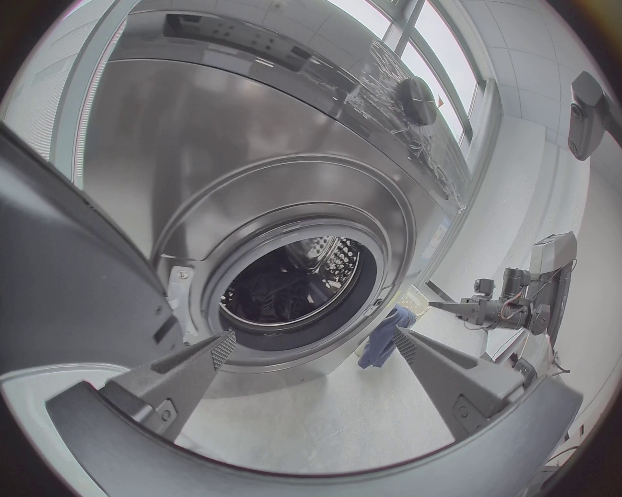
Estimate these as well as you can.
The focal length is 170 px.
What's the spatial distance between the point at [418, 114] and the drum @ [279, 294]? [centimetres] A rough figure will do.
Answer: Around 47 cm, point to point.
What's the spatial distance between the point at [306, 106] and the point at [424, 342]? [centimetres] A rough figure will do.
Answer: Around 18 cm, point to point.
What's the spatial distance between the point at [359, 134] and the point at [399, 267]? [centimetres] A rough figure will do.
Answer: Around 27 cm, point to point.
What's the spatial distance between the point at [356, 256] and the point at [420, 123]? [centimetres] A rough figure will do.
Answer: Around 28 cm, point to point.
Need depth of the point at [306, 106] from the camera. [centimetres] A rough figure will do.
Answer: Around 11 cm.
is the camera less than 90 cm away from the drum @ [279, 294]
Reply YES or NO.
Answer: YES
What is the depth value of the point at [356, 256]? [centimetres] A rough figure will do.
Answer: 37 cm, roughly.
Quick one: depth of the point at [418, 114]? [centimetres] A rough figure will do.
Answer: Looks like 14 cm.
